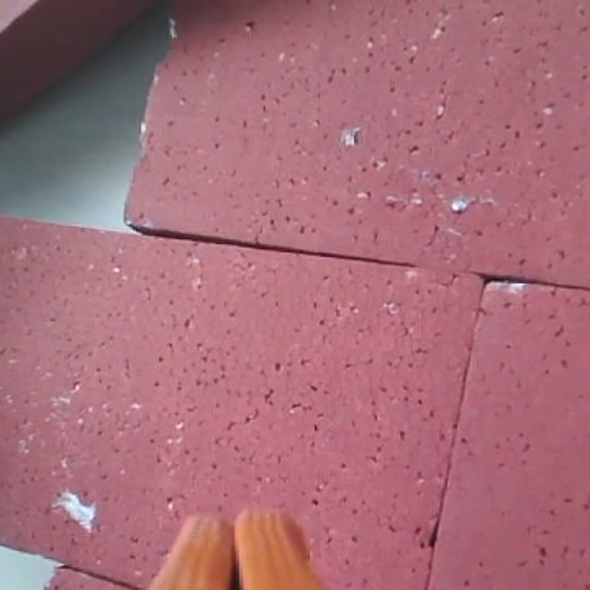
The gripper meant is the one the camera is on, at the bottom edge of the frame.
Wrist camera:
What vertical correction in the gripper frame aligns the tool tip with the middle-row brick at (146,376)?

It's 0.030m down in the gripper's frame.

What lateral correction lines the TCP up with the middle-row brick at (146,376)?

It comes to 0.031m left.

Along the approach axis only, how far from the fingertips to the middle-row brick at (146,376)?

Looks like 0.157m.

